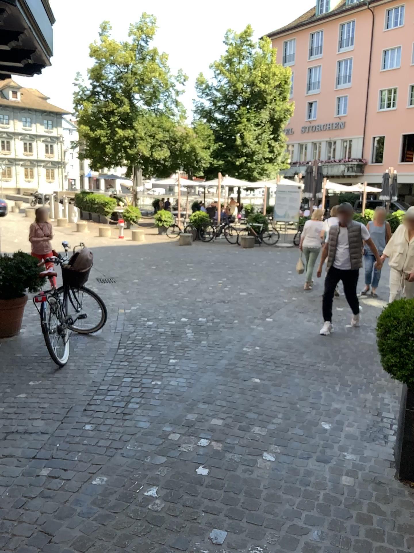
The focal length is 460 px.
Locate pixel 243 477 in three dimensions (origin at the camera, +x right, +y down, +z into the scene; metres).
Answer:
(0.22, 1.22, 2.81)

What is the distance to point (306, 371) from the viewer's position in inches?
183

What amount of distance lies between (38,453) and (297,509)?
1.67 m

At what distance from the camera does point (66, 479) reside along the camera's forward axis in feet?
8.99

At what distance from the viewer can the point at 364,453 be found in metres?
3.11

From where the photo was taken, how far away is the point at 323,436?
334cm

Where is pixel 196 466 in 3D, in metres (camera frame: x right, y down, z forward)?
(-0.07, 1.20, 2.91)

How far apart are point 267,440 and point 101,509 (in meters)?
1.26

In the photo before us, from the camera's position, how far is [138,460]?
2.97m

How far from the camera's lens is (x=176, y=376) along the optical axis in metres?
4.45

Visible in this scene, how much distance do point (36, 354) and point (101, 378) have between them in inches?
40.3

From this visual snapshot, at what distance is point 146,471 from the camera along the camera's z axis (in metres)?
2.86

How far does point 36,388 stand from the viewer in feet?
13.3

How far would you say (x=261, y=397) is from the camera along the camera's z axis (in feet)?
13.1

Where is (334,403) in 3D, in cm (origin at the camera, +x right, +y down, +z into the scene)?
(106, 108, 390)
